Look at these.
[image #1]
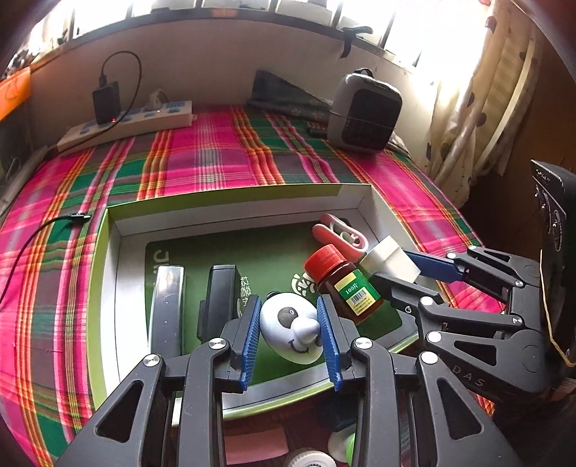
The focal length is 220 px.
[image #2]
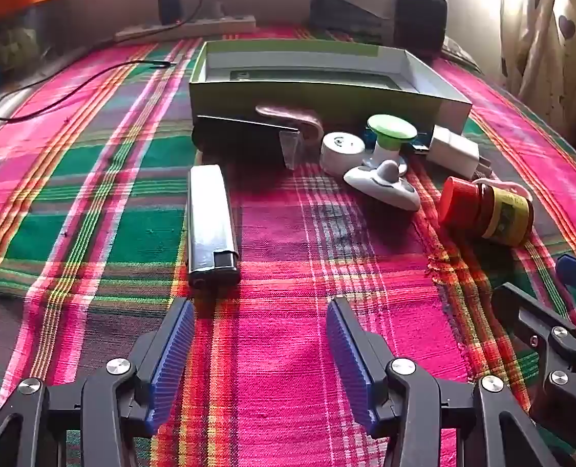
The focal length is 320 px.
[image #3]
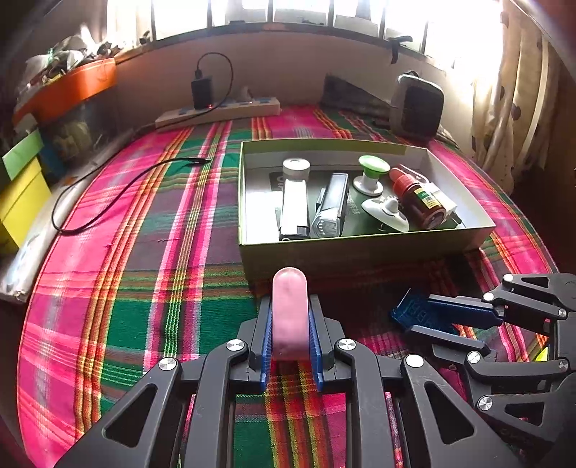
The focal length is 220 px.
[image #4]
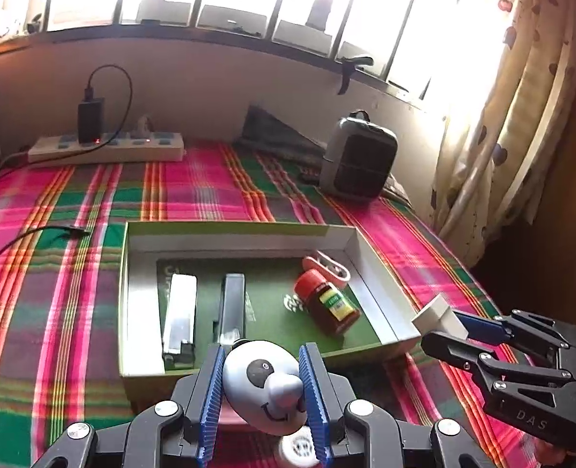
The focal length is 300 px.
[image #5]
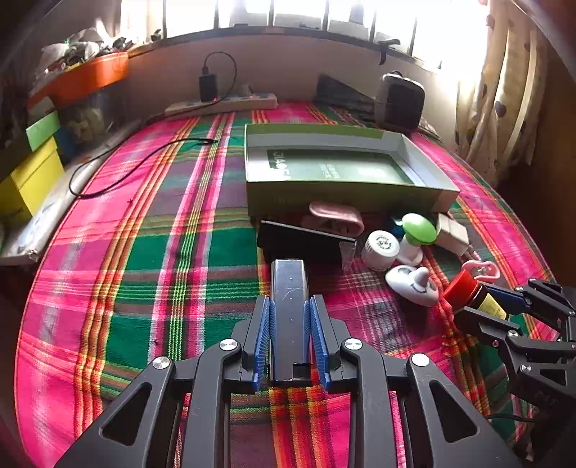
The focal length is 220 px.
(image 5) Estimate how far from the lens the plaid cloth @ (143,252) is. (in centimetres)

Roughly 15.8cm from the viewpoint.

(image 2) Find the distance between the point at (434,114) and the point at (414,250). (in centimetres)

About 14.8cm apart.

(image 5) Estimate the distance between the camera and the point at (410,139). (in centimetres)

It's about 39.9cm away.

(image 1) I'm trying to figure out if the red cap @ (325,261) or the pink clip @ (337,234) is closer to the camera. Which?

The red cap is in front.

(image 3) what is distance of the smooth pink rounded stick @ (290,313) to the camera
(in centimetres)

It's roughly 10.3cm from the lens.

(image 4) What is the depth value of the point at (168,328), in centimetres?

I'd estimate 18.6cm.

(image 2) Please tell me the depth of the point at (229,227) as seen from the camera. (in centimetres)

I'd estimate 14.6cm.

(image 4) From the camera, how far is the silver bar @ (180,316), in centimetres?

Depth: 19.7cm.

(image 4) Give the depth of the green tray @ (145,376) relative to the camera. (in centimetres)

Somewhere near 13.0cm.

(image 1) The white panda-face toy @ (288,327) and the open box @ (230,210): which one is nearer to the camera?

I'd say the white panda-face toy.

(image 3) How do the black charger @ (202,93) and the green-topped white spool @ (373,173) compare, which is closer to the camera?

The green-topped white spool is nearer.

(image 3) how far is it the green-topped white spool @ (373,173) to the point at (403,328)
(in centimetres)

Around 14.2cm, point to point.

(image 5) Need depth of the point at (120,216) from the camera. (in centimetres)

I'd say 18.4cm.

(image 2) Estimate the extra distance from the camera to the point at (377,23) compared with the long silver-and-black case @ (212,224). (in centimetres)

I'd say 36.6cm.

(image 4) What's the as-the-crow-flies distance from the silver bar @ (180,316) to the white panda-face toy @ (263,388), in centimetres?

Just about 12.3cm.

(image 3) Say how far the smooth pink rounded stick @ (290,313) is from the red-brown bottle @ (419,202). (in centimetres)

Best guess: 15.4cm.

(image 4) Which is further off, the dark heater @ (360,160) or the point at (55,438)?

The dark heater @ (360,160) is deeper.

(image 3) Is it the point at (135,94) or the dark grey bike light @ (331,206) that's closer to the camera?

The dark grey bike light @ (331,206) is closer.

